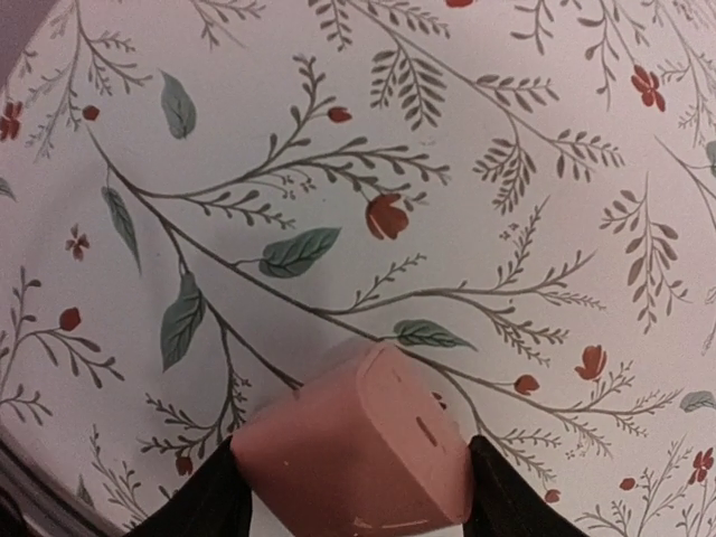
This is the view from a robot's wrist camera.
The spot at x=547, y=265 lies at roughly 4.1 inches from the camera.
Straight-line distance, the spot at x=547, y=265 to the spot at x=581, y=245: 0.6 inches.
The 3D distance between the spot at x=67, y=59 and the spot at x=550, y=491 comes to 9.3 inches.
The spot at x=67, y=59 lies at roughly 4.1 inches from the camera.
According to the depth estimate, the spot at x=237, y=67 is 4.1 inches from the camera.
